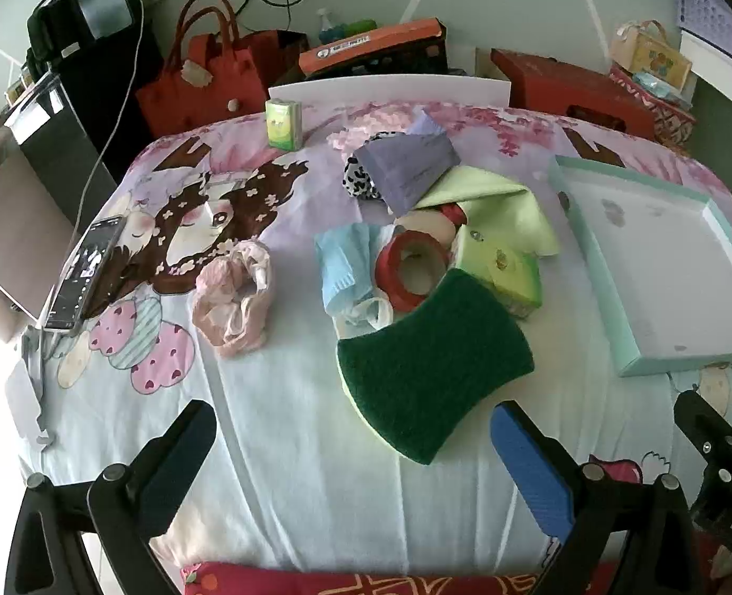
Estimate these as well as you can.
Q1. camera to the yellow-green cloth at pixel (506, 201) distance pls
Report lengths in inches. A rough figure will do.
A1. 9 inches.

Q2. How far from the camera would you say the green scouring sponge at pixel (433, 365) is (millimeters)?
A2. 157 millimeters.

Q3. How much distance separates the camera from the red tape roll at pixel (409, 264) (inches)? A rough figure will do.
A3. 9 inches.

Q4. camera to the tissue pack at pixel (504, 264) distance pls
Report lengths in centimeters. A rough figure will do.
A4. 20 centimeters.

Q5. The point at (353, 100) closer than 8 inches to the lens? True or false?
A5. False.

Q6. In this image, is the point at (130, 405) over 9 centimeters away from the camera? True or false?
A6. True.

